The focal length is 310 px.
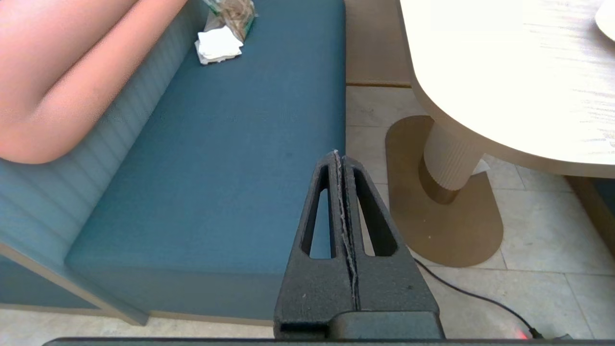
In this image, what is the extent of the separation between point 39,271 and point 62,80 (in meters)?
0.36

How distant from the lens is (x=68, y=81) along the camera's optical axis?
1.746ft

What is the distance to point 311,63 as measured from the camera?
965 millimetres

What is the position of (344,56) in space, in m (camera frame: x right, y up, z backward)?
(0.114, 0.384, -1.026)

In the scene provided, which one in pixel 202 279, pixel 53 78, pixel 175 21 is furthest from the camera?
pixel 175 21

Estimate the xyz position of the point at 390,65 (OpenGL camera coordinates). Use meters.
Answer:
(0.385, 0.520, -1.493)

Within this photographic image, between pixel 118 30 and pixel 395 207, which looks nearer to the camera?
pixel 118 30

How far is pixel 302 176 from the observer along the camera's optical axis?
2.263 ft

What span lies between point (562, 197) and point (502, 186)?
0.659 feet

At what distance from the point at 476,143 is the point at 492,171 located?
97.8 centimetres

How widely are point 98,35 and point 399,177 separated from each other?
0.98 meters

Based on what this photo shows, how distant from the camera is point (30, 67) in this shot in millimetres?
469

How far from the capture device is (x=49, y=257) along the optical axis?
0.59m

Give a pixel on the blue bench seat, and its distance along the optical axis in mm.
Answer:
[226, 158], 729 mm

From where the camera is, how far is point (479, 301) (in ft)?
3.03

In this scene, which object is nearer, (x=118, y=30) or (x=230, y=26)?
(x=118, y=30)

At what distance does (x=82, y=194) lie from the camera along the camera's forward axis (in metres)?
0.63

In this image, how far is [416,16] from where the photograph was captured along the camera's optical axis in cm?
52.9
